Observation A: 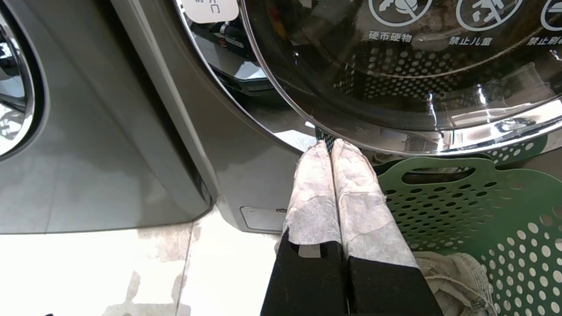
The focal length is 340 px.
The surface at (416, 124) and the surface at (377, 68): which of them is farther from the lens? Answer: The surface at (416, 124)
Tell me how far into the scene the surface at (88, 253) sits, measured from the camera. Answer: 744 mm
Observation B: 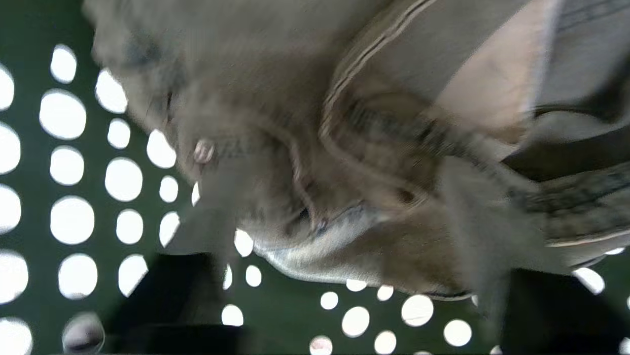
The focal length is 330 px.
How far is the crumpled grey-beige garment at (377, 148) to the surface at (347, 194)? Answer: 27 mm
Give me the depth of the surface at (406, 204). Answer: 159 mm
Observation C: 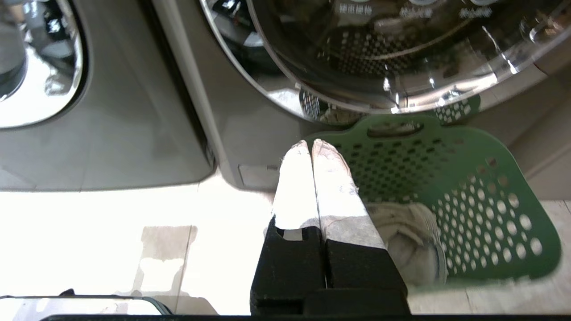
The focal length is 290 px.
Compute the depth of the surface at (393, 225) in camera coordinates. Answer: 661 mm
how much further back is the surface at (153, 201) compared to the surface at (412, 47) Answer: 378 mm
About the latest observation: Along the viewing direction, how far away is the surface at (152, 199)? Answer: 772 mm
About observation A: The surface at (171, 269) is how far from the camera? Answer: 711 mm
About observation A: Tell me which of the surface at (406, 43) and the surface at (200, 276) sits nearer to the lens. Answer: The surface at (406, 43)
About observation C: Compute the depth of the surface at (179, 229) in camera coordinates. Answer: 726 mm
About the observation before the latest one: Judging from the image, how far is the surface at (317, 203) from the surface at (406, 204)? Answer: 44 mm
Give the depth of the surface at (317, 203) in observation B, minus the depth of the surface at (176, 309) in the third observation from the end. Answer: -506 mm
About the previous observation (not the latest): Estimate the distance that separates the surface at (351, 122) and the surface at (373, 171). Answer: 26 mm
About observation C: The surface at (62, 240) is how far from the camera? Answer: 717 mm
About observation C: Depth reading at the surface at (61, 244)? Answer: 710 mm
